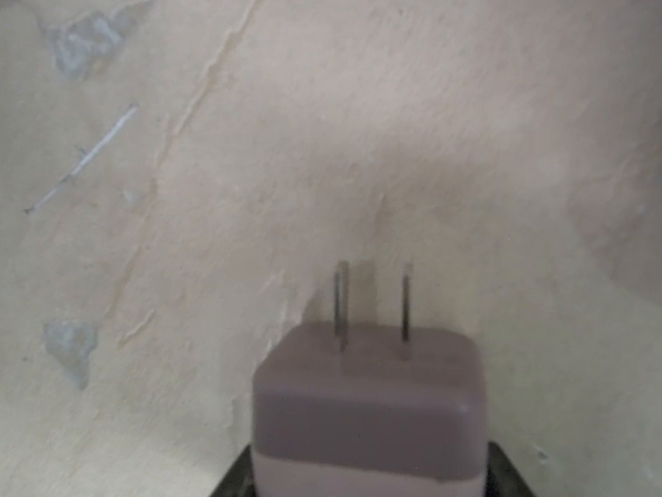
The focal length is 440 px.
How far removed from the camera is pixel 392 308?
0.096m

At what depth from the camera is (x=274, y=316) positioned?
10.4 centimetres

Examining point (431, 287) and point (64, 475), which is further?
point (64, 475)

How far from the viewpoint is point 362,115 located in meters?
0.091

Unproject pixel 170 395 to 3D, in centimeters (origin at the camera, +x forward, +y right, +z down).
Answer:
(11.5, -3.9, 3.4)

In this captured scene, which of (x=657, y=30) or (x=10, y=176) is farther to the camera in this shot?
(x=10, y=176)

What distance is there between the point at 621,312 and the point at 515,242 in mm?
25

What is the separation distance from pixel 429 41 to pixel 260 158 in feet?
0.140

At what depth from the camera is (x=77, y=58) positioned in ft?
0.347

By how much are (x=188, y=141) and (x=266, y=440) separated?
6.2cm

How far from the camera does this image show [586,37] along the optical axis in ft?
0.252

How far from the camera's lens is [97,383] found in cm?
12.1

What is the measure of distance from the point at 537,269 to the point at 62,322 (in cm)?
11.6

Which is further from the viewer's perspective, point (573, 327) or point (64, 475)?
point (64, 475)

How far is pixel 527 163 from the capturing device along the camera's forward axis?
0.274ft

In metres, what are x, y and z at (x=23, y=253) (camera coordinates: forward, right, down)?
(0.120, -0.077, 0.001)

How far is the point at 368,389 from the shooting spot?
7.3 centimetres

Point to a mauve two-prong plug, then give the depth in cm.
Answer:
[366,408], 7.3 cm
